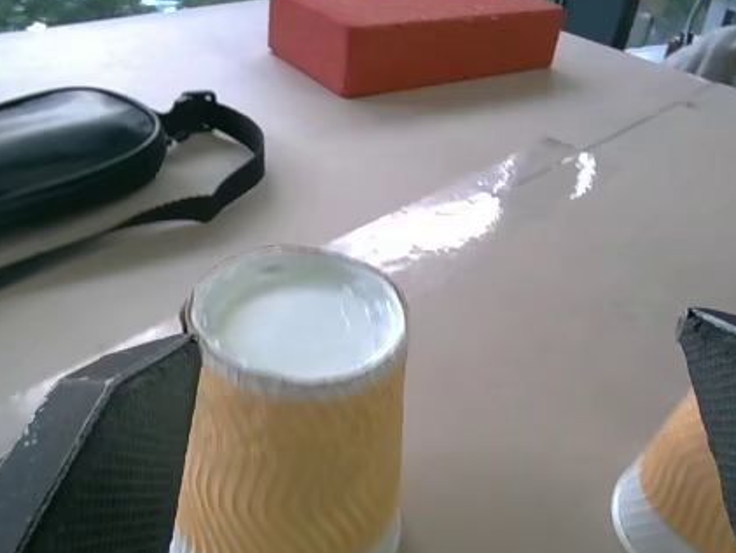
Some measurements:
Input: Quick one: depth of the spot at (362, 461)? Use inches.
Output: ~6.6 in
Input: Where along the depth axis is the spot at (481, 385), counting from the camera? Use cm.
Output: ~26.4 cm
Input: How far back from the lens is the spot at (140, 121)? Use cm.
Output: ~36.6 cm
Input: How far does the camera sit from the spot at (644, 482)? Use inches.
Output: ~8.3 in
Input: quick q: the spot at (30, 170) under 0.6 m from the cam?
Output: yes
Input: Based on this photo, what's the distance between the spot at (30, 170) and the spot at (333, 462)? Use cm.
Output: ~21.9 cm
